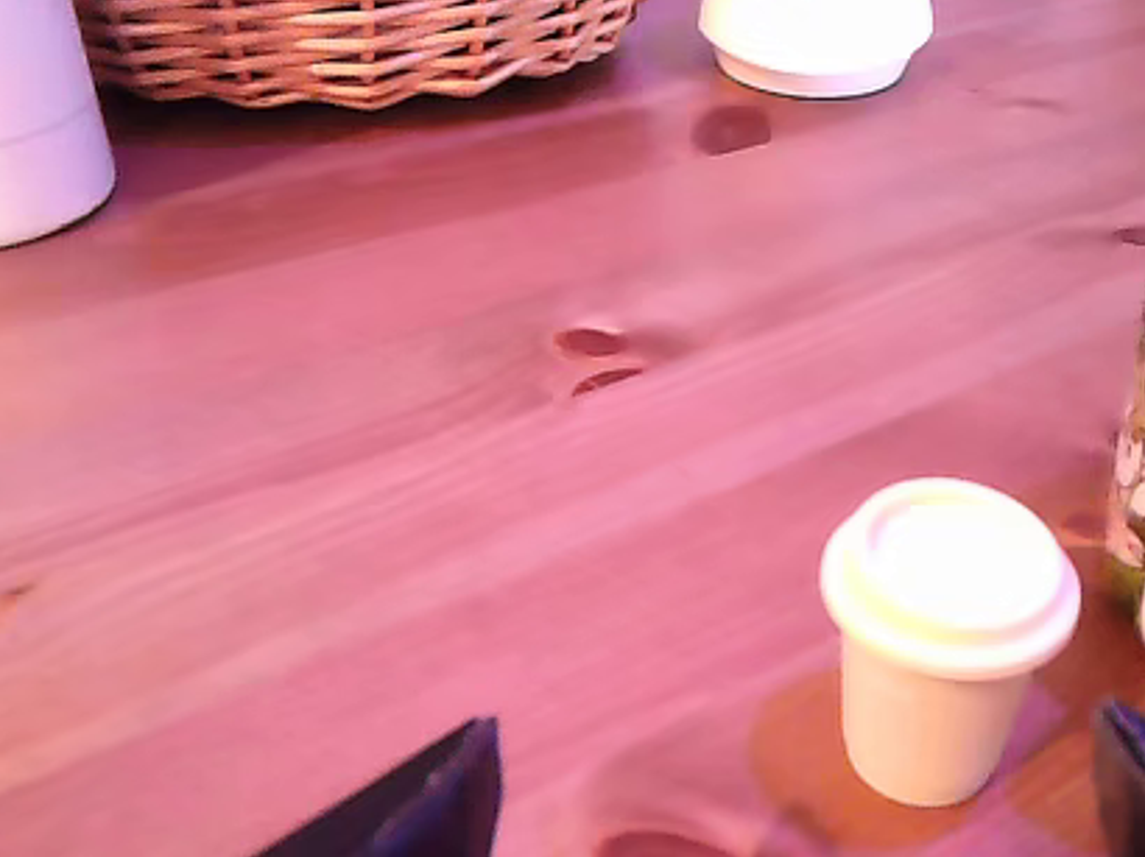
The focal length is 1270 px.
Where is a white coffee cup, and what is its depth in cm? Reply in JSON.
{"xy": [950, 587], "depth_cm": 17.6}
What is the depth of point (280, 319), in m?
0.30
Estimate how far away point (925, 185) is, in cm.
38.0
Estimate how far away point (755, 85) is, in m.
0.43
